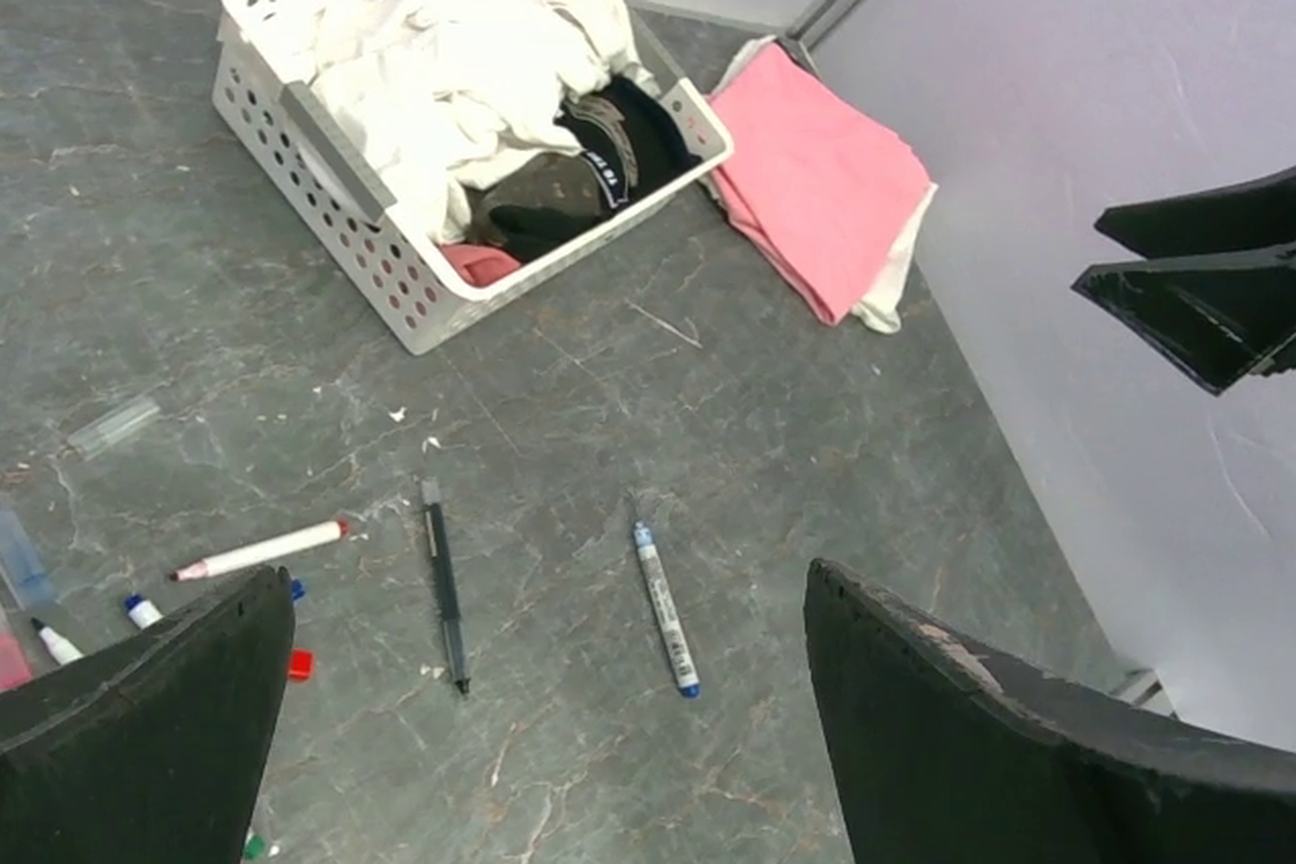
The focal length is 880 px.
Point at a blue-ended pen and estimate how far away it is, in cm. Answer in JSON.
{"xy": [671, 628], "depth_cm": 52.5}
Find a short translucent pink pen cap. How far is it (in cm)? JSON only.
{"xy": [5, 642], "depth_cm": 35.1}
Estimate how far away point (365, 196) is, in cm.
44.0
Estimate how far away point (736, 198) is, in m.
0.704
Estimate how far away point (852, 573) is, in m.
0.639
